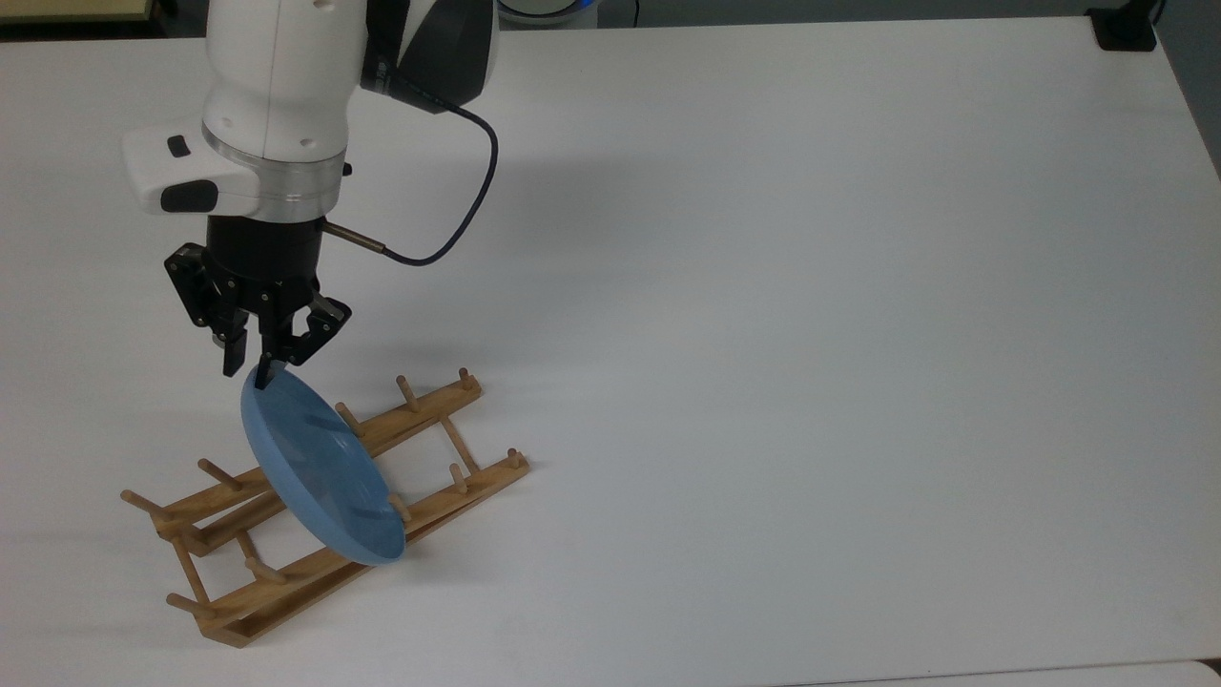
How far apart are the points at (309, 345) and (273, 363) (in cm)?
4.7
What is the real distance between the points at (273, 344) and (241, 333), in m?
0.042
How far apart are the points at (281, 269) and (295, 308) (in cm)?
4.7
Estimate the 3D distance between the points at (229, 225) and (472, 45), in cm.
20.0
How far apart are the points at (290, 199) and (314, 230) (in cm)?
5.4
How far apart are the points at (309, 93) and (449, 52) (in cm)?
10.9
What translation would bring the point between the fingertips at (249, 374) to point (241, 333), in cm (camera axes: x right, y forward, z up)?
0.2, -1.8, 3.3
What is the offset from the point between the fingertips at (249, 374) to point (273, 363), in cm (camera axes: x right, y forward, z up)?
2.8, -2.3, 1.0
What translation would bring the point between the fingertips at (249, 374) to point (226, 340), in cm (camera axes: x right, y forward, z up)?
-0.3, -3.5, 2.8
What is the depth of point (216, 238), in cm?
56.8
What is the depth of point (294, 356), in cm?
64.7
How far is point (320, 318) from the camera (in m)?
0.630
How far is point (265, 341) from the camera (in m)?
0.644
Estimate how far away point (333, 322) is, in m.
0.624
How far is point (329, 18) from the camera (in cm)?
47.2
